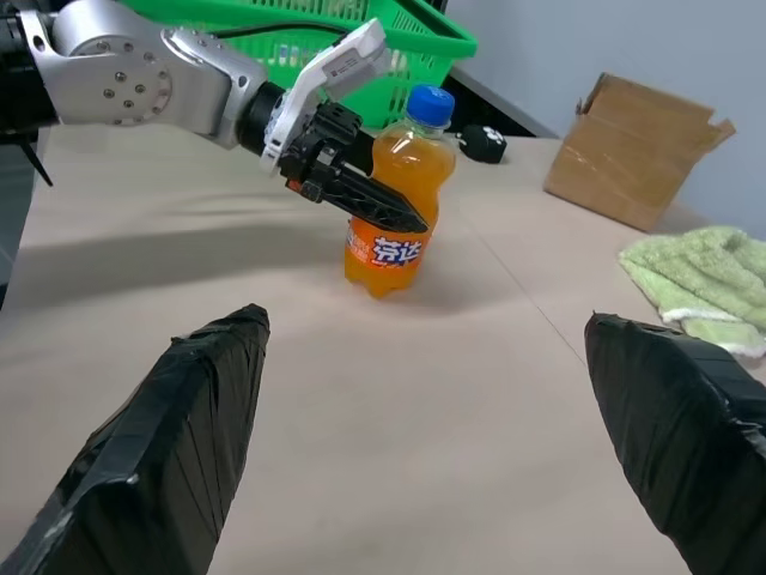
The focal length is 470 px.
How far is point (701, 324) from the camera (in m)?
0.403
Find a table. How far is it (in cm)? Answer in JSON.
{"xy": [358, 395], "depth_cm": 28.9}
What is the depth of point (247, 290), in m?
0.341
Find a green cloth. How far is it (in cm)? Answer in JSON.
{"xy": [699, 282], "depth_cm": 41.2}
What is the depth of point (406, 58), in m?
0.563
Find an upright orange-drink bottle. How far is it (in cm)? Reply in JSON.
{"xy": [411, 165], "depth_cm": 30.1}
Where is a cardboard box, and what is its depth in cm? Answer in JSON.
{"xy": [634, 150], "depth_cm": 50.5}
